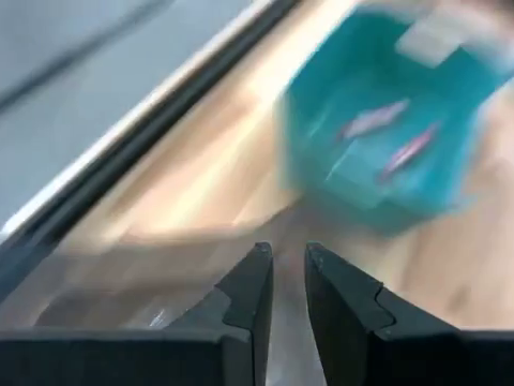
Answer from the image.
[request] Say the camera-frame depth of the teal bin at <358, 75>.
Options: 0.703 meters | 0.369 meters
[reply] 0.369 meters
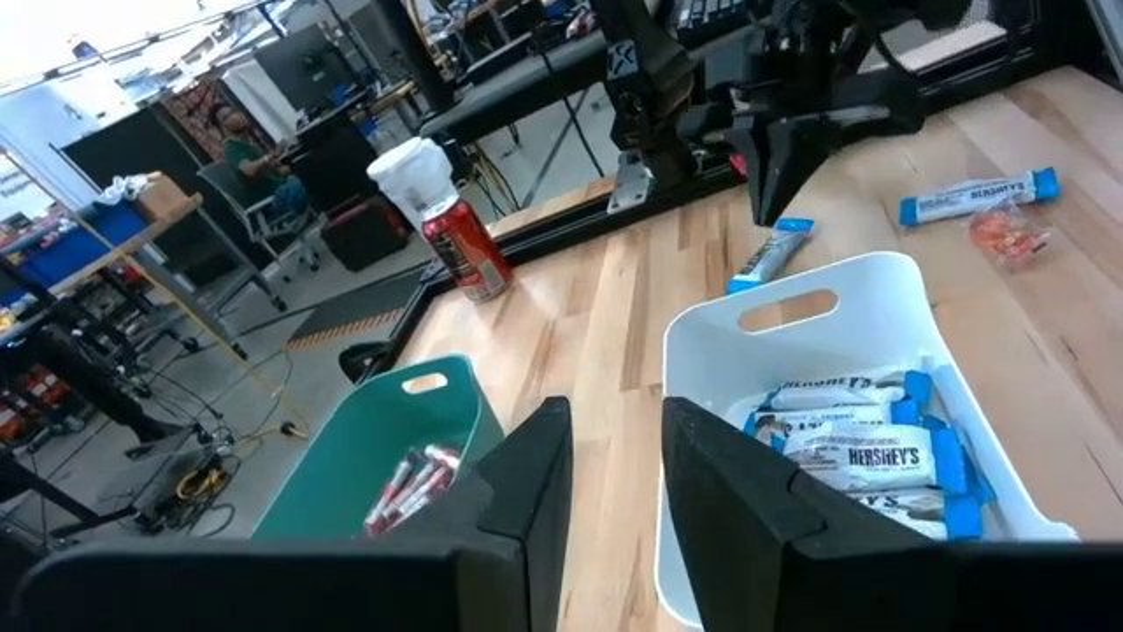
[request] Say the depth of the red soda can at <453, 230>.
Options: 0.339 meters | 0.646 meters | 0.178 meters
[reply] 0.646 meters
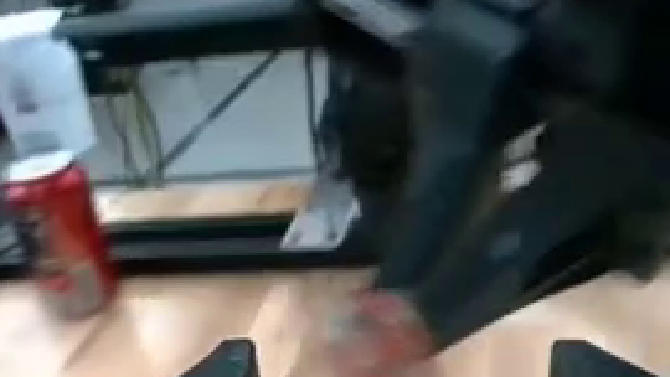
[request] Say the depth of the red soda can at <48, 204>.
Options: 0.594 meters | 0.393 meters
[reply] 0.594 meters
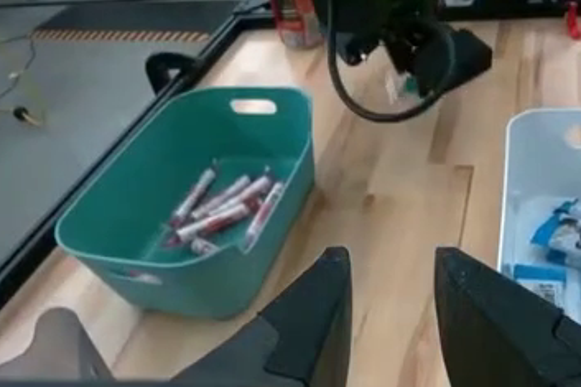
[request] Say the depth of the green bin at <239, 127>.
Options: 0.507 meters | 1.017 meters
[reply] 0.507 meters
